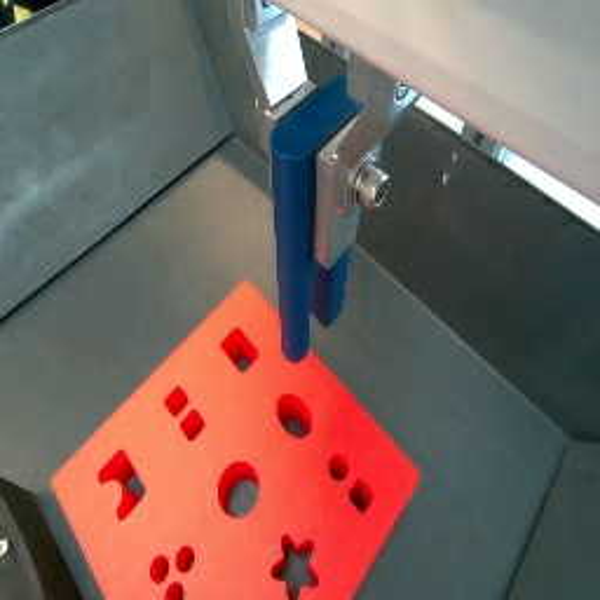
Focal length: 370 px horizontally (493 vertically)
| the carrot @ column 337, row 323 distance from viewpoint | Not in the image |
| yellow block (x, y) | Yellow block not visible |
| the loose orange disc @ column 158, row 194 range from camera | Not in view |
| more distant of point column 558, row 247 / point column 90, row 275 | Point column 90, row 275 |
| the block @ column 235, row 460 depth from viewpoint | 12.6in |
